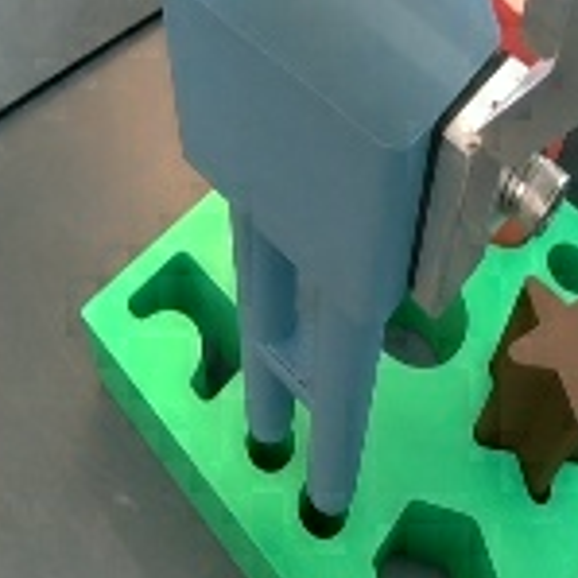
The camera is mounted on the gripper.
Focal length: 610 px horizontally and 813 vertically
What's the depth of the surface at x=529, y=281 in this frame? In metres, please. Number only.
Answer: 0.254
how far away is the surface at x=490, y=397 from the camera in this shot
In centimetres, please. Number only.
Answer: 26.0
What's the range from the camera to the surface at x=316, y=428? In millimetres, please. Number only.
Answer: 197
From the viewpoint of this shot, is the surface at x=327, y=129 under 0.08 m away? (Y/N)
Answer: N
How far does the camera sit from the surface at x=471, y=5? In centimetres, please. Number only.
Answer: 12.3
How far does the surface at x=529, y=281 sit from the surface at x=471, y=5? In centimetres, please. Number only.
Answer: 15.1
